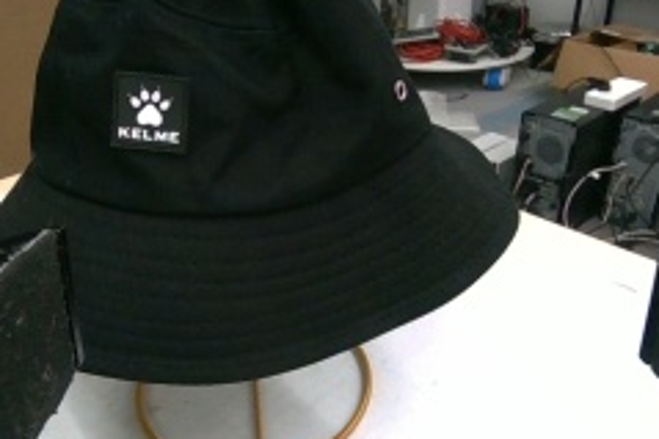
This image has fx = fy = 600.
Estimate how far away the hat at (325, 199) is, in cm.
26.6
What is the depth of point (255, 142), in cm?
25.4
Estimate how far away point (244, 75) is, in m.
0.252
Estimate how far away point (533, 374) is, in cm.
40.3
